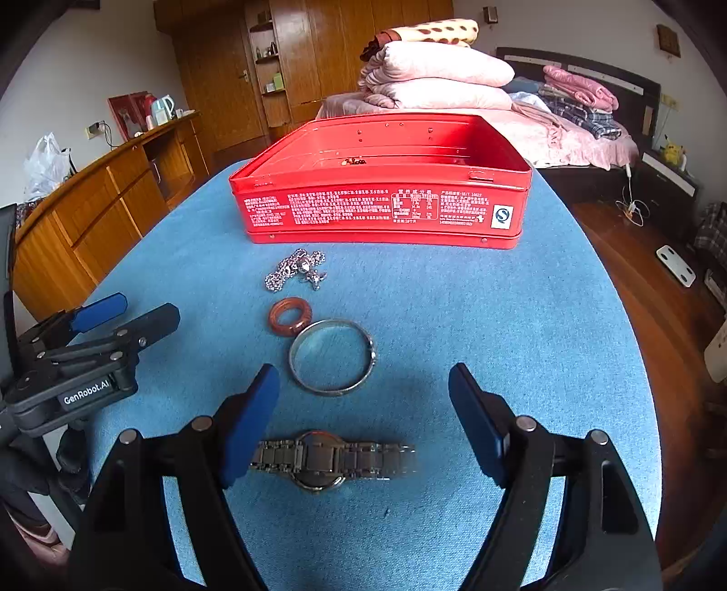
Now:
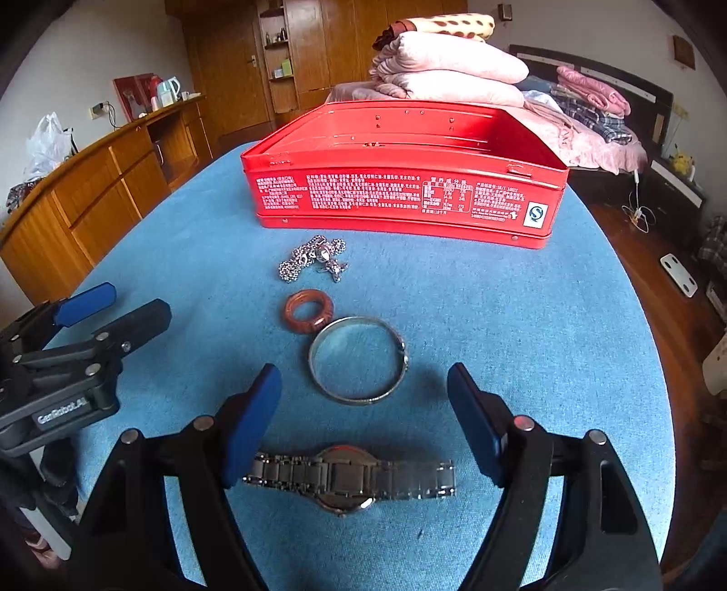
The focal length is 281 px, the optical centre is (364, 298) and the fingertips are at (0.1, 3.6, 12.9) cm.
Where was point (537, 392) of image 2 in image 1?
[500, 382]
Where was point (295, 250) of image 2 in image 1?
[279, 263]
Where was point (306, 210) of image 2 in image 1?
[290, 226]
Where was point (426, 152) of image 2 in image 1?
[394, 166]
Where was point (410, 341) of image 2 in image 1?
[379, 339]
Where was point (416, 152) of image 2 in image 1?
[385, 167]
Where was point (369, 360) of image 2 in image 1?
[342, 358]
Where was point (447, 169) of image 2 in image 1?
[414, 180]
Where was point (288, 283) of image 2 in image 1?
[274, 293]
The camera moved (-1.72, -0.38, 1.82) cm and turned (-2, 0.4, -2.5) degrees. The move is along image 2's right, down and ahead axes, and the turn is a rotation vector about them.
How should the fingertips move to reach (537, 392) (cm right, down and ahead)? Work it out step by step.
Match in image 1: (500, 382)
Lens distortion: too large to triangulate
Depth by eye ~ 11.5 cm
Right of the camera ~ 8.6 cm
Down from the camera ~ 4.7 cm
Offset = (right, down, depth) - fingertips = (8.6, 4.7, 11.5) - (0.1, 3.6, 12.9) = (8.5, 1.1, -1.4) cm
Would closing now pinch that exact spot? no
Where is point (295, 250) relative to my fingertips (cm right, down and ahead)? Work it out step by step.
Match in image 1: (279, 263)
Lens distortion: small
With the camera's turn undone = (279, 263) rotated by (2, -0.4, 2.5) degrees = (278, 249)
Disparity in x = 278 - 295 = -17 px
Pixels from centre = 278 - 364 = -86 px
Depth = (focal length * move right - pixels from centre * move ahead) / disparity = (281 * (-1.72) - (-86) * 1.82) / (-17) = (-483.32 - (-156.52)) / (-17) = -326.8 / (-17) = 19.2 cm
Right of the camera ~ -4.9 cm
Down from the camera ~ -3.4 cm
Offset = (right, down, depth) - fingertips = (-4.9, -3.4, 19.2) - (0.1, 3.6, 12.9) = (-5.0, -7.0, 6.3) cm
Would closing now pinch that exact spot? no
